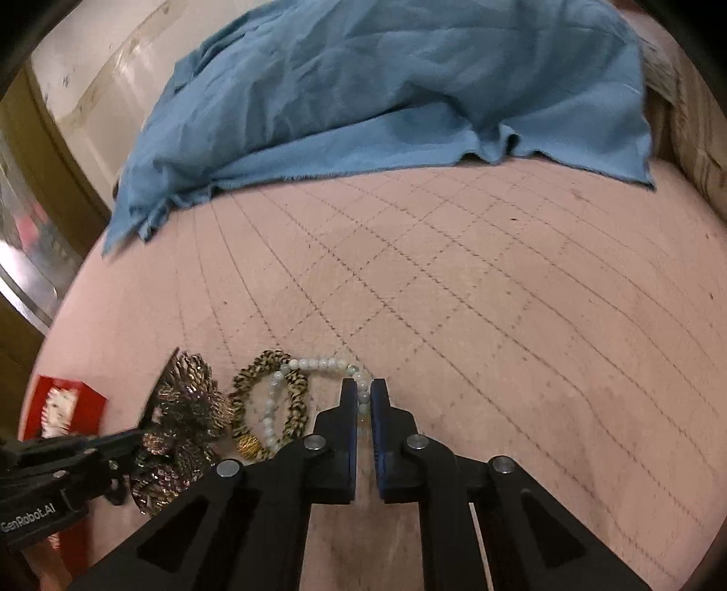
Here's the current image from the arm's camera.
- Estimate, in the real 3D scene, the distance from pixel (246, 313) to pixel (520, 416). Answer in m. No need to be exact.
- Approx. 0.19 m.
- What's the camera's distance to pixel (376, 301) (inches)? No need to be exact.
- Approx. 7 in.
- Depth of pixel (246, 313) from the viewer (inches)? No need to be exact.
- Approx. 8 in.
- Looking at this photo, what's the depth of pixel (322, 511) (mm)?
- Approx. 106 mm.
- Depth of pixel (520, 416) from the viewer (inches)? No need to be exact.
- Approx. 4 in.
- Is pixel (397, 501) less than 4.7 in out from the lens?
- Yes.
